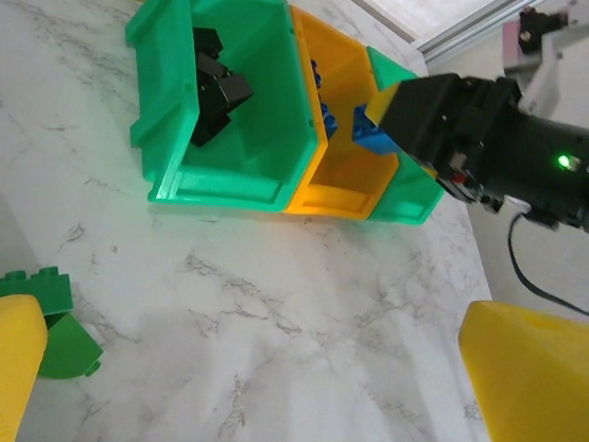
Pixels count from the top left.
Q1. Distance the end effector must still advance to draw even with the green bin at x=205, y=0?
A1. Projected onto the approach axis, the distance from the fingertips to the green bin at x=205, y=0 comes to 29.8 centimeters.

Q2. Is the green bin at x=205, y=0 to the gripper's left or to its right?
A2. From the hand's current position, the green bin at x=205, y=0 is to the left.

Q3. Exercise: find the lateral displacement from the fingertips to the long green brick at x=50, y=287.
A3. Measured left/right from the fingertips, the long green brick at x=50, y=287 sits 10.3 centimeters to the left.

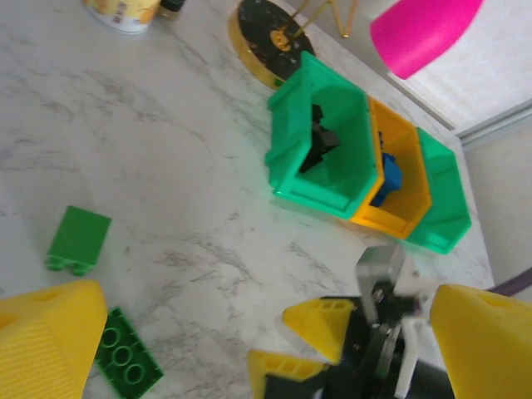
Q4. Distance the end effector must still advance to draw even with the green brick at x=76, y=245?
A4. Projected onto the approach axis, the distance from the fingertips to the green brick at x=76, y=245 comes to 11.2 centimeters.

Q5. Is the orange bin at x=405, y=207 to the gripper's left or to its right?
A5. From the hand's current position, the orange bin at x=405, y=207 is to the right.

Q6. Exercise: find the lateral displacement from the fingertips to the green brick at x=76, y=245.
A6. Measured left/right from the fingertips, the green brick at x=76, y=245 sits 13.6 centimeters to the left.

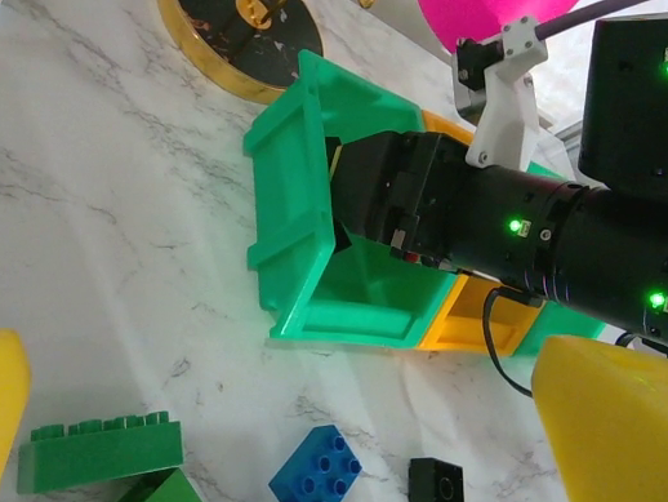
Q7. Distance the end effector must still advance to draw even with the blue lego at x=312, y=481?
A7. Projected onto the approach axis, the distance from the fingertips to the blue lego at x=312, y=481 comes to 9.4 centimeters.

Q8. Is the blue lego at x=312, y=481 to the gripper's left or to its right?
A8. From the hand's current position, the blue lego at x=312, y=481 is to the right.

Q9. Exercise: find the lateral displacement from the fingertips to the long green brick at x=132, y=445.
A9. Measured left/right from the fingertips, the long green brick at x=132, y=445 sits 6.5 centimeters to the left.

